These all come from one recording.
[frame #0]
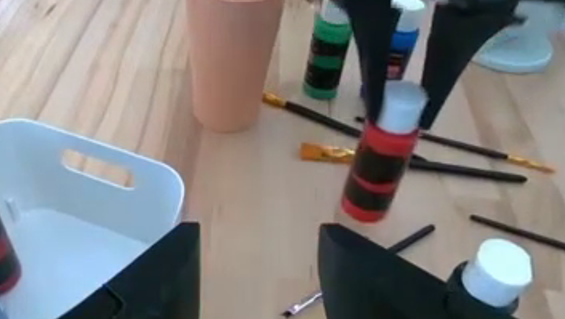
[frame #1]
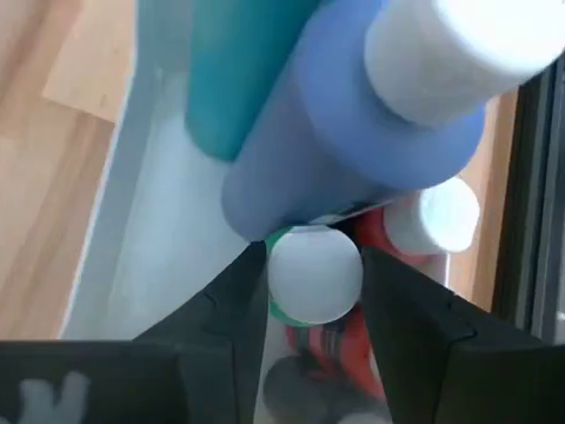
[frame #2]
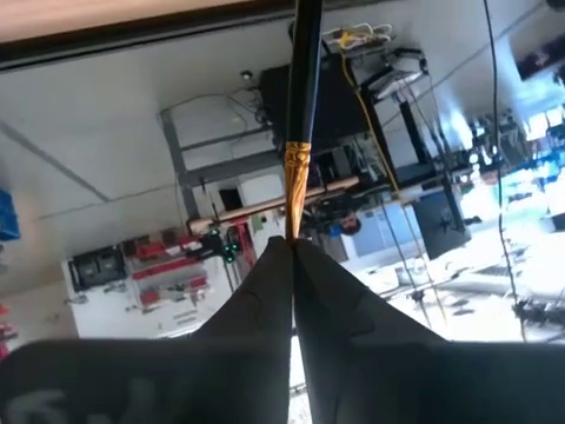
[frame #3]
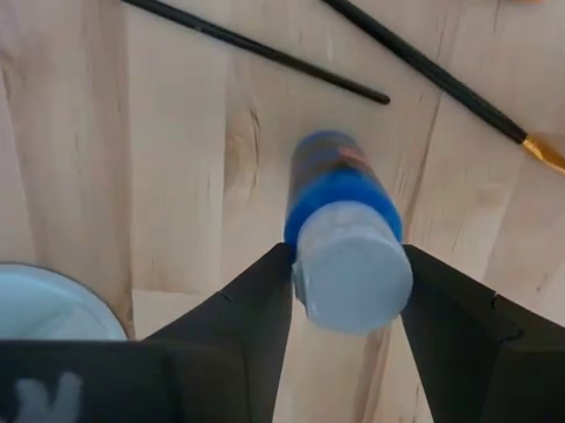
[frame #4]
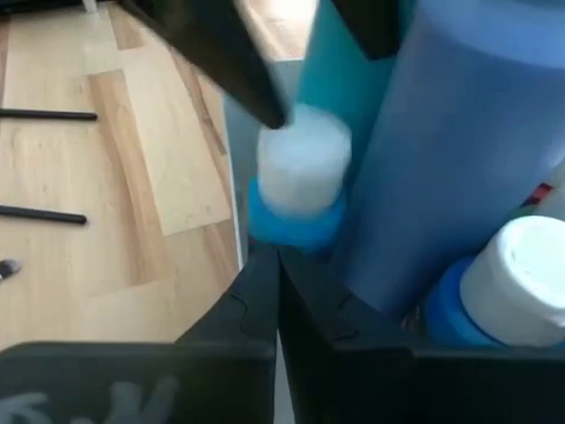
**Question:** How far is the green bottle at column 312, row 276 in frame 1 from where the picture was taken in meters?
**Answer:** 0.100 m

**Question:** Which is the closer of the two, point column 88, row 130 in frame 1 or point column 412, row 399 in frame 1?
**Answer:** point column 412, row 399 in frame 1

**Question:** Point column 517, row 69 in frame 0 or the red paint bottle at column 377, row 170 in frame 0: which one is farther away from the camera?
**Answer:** point column 517, row 69 in frame 0

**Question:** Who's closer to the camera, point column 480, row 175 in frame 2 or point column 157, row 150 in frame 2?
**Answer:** point column 157, row 150 in frame 2

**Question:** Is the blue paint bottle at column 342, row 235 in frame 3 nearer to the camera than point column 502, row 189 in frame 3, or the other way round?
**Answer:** the blue paint bottle at column 342, row 235 in frame 3

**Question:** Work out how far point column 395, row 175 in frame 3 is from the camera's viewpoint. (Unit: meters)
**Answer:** 0.176 m

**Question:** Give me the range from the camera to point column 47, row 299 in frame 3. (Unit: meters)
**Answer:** 0.199 m

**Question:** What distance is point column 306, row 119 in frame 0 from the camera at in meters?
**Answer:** 0.475 m

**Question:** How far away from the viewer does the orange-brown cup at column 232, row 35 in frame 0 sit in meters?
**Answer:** 0.377 m

